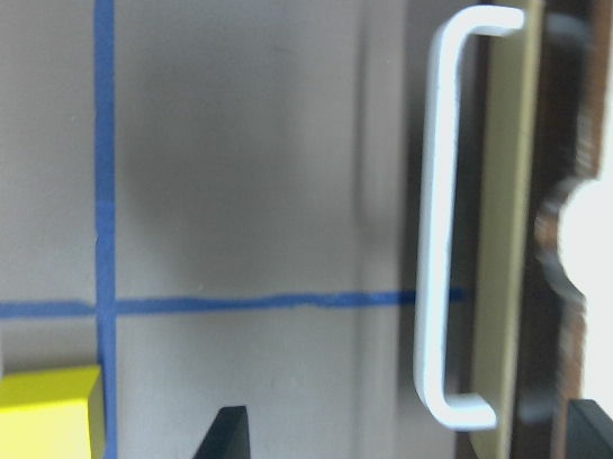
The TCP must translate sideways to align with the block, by 0.177 m left.
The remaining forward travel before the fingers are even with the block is 0.109 m.
